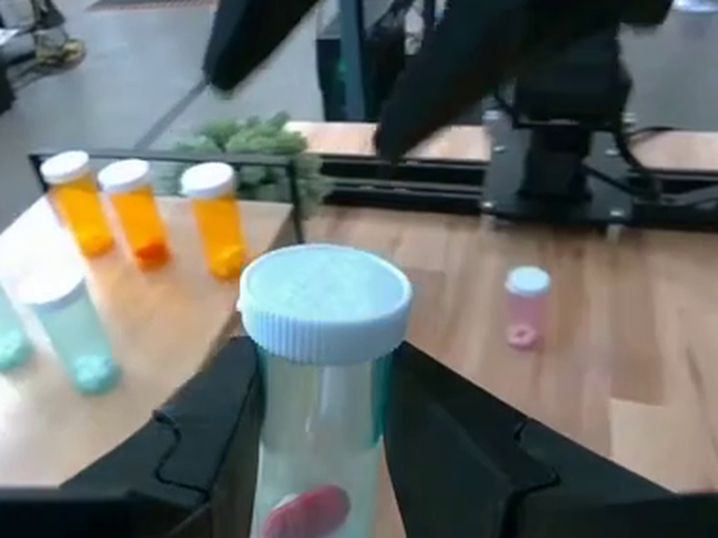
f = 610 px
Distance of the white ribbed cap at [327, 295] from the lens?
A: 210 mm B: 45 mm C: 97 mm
C: 97 mm
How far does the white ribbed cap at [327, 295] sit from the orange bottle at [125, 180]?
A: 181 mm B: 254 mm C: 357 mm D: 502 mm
B: 254 mm
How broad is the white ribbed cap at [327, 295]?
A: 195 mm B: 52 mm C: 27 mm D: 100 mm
C: 27 mm
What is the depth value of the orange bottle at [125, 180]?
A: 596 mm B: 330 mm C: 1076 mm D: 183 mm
B: 330 mm
